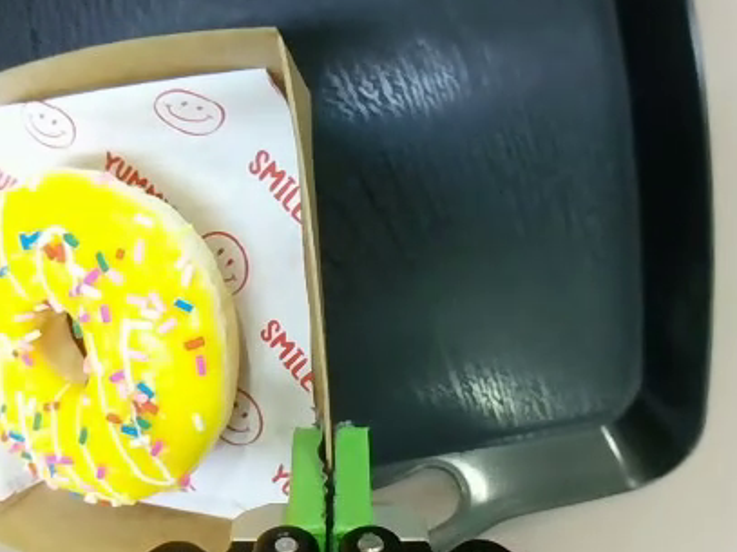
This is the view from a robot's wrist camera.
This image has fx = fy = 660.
**I want to know how far pixel column 571, row 254 is from the camera.**
23.8 centimeters

**what is distance of pixel column 424, row 93 to the camera**
21.8 centimeters

**Pixel column 354, row 38 is how far from the camera?**
21.1 centimeters

**How far away from the viewer does pixel column 415, row 205 sit?**
23.0 centimeters

**What's the straight distance from pixel column 24, row 17 over to pixel column 415, row 205?**
15.8 centimeters

**Depth reading at pixel column 477, row 26?**
21.1 centimeters

**For this image, is pixel column 24, row 17 less than 10 centimeters away from the camera?**
Nope

**For this image, determine the depth of pixel column 428, row 285.**
24.0 centimeters

